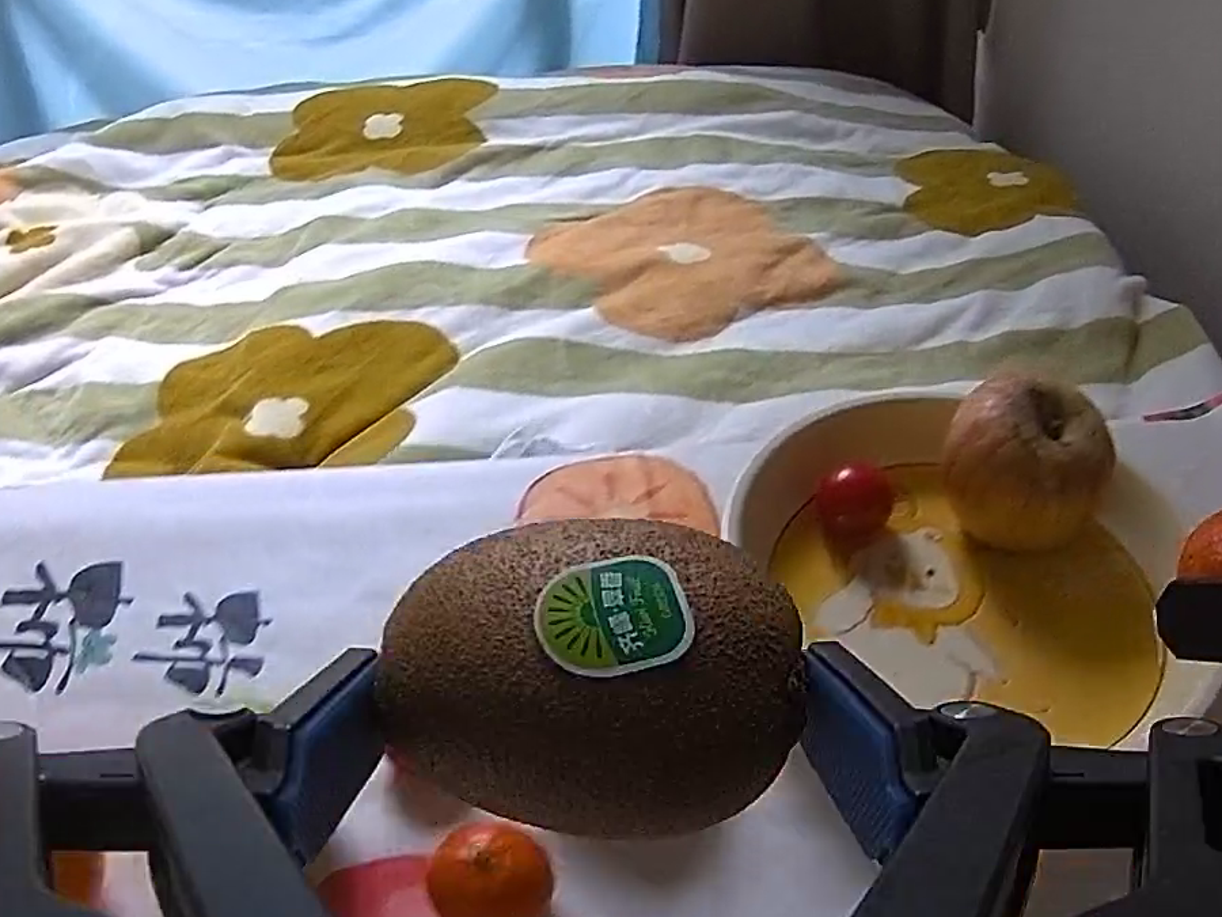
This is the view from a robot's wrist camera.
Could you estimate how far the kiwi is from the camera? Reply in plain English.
Approximately 124 mm.
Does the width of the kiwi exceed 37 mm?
Yes.
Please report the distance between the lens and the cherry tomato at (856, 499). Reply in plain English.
It's 386 mm away.
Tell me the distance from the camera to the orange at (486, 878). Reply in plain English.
Looks like 261 mm.
